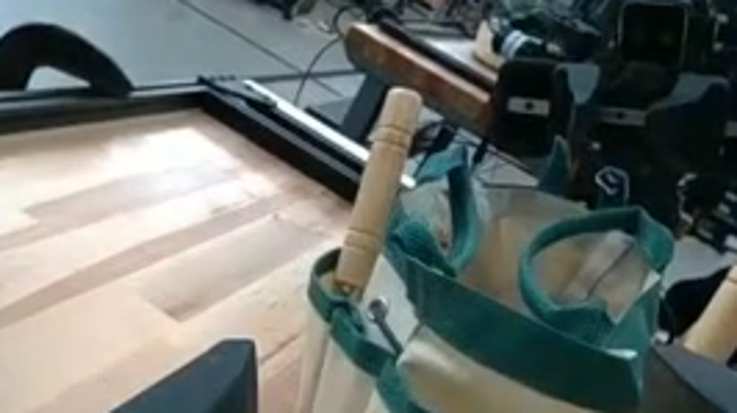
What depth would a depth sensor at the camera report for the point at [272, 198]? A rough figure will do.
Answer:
65 cm
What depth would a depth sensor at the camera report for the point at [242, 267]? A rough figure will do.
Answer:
53 cm
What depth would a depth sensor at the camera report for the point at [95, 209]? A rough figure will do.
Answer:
51 cm
